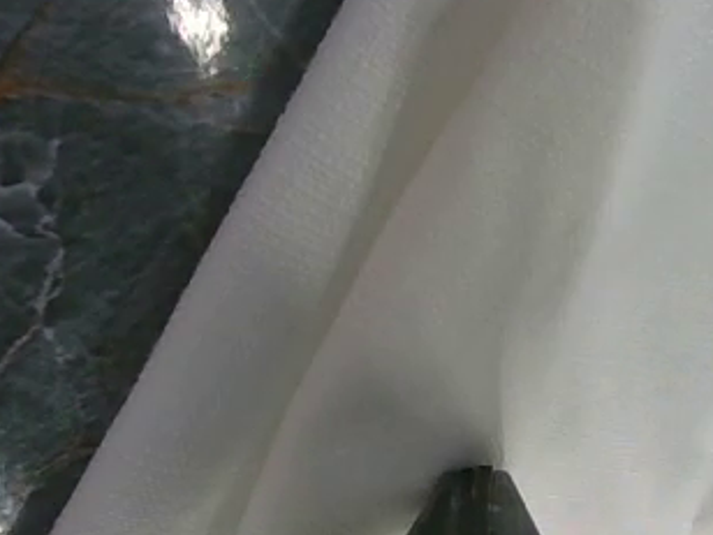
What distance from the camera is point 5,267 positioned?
0.092 meters

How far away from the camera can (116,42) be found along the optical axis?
0.277 ft

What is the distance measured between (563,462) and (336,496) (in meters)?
0.047

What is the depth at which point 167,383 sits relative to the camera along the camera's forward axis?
0.107 meters

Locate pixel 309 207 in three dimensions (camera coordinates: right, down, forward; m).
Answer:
(-0.005, -0.006, 0.103)

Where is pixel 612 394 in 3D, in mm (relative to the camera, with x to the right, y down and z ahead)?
(45, 22, 154)

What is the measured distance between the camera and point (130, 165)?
3.59 inches

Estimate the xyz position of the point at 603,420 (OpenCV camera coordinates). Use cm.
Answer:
(4.4, 2.7, 15.6)

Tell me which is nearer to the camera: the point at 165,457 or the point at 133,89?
the point at 133,89

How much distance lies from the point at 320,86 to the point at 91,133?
2.2cm

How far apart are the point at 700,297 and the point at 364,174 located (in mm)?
75

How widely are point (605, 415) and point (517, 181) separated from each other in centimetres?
6.0

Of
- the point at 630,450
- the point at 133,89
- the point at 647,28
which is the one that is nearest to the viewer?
the point at 133,89

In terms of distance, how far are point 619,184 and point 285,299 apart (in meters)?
0.049

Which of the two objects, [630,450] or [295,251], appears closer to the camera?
[295,251]

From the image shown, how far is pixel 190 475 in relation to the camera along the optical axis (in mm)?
118

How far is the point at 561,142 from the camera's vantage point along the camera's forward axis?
0.375 ft

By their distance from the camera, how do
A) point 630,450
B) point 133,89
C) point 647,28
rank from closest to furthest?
point 133,89 < point 647,28 < point 630,450

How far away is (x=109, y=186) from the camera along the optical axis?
0.301 ft

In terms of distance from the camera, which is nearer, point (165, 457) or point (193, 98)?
point (193, 98)

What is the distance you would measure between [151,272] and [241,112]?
0.064 ft

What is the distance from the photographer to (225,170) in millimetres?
96

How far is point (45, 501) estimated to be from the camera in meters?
0.110
